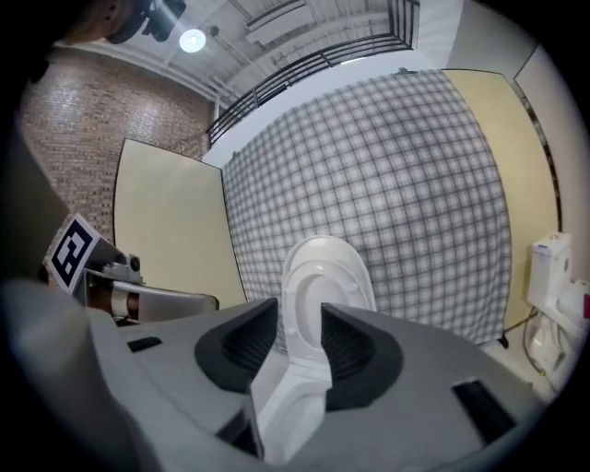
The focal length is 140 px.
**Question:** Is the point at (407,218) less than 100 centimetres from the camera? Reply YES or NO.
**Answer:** YES

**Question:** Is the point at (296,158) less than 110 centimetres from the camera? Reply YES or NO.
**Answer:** YES

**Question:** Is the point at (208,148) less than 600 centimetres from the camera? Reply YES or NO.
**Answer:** YES

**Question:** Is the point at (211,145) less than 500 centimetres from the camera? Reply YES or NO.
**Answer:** YES

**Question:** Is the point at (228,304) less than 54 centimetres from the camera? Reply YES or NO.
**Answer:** NO

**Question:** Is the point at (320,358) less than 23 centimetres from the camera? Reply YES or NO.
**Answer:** NO

